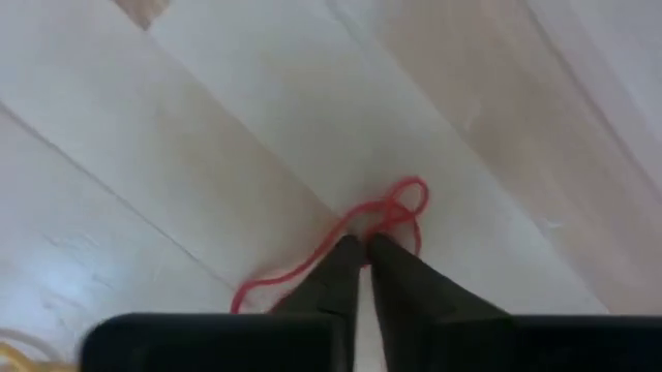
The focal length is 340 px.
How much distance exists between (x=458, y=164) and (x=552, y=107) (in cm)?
3.1

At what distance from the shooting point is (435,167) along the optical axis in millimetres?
100

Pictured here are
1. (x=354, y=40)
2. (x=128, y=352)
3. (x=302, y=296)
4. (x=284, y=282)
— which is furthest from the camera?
(x=284, y=282)

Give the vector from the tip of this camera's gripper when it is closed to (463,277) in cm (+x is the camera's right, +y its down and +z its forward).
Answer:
(3.4, 1.1, 0.3)

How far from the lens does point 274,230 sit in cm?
10.4

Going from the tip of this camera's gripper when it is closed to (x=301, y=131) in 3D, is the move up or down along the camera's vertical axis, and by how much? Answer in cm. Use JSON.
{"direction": "up", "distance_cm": 3.5}

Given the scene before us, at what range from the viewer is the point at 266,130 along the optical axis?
0.10 meters

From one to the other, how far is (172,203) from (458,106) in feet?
0.29

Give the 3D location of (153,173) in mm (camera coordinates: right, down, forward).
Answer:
(-52, -5, 97)

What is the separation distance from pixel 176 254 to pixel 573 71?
0.13 metres

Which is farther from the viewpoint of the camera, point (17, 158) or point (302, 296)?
point (17, 158)

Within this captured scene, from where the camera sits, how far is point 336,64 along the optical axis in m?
0.09

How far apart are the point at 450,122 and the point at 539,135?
0.03 meters

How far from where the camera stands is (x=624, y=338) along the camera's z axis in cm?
3.6

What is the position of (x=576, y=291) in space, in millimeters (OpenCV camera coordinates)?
(85, 36, 116)

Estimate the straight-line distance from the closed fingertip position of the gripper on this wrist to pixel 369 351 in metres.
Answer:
0.04

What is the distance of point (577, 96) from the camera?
0.314ft

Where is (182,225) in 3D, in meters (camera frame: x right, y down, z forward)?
(-0.045, 0.011, 0.102)

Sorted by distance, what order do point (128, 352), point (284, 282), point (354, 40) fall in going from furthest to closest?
1. point (284, 282)
2. point (354, 40)
3. point (128, 352)

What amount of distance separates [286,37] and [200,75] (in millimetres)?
25

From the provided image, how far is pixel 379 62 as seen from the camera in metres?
0.09

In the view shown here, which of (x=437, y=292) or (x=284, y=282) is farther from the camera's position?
(x=284, y=282)

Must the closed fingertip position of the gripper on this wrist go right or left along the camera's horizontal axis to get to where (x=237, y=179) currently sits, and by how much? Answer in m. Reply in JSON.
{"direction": "left", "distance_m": 0.038}

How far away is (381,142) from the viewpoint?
9.7 cm

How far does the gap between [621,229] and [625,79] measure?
1.91 inches

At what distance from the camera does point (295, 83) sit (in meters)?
0.09

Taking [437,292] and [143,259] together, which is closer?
[437,292]
